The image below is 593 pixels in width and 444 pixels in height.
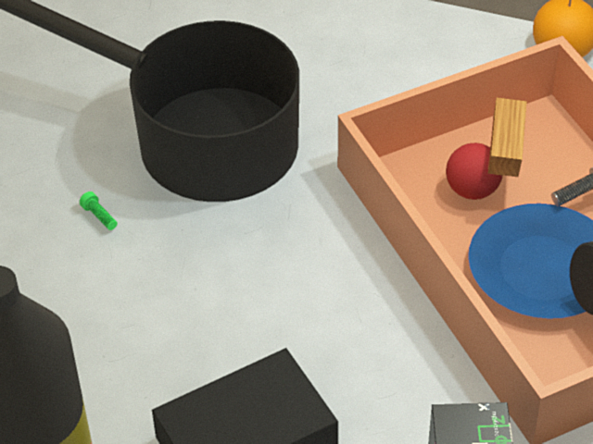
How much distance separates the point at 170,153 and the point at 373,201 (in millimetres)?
204

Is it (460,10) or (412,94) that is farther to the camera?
(460,10)

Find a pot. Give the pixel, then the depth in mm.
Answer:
(202, 100), 1664 mm

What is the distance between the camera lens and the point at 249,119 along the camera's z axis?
64.71 inches

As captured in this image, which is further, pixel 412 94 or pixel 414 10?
pixel 414 10

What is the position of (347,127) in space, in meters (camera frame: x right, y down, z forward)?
(0.050, -0.093, 1.534)

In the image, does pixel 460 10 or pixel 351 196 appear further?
pixel 460 10

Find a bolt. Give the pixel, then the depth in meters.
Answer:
(574, 190), 1.529 meters

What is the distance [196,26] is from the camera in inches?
63.39

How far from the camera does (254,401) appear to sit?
1356 mm

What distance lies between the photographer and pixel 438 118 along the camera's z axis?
63.23 inches

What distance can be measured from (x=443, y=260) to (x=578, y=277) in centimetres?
12.6

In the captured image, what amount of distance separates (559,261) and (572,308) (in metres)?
0.067

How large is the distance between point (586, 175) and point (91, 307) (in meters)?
0.500

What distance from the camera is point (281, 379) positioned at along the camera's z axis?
137.1 centimetres

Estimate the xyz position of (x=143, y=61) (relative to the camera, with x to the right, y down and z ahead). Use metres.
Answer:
(-0.155, -0.162, 1.582)

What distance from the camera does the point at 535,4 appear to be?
10.349 ft

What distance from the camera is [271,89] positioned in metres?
1.648

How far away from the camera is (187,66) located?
1.644m
